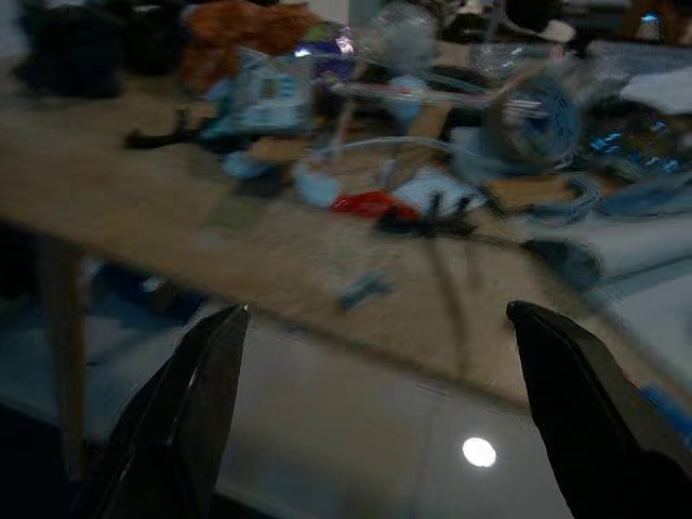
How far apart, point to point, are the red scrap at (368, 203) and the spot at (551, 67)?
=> 0.237m
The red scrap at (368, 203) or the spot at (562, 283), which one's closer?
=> the spot at (562, 283)
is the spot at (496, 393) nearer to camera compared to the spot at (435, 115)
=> yes
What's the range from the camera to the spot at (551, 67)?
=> 0.417m
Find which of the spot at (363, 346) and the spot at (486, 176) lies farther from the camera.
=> the spot at (486, 176)
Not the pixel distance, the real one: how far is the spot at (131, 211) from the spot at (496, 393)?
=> 0.280m
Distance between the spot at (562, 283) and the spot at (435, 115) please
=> 0.203m
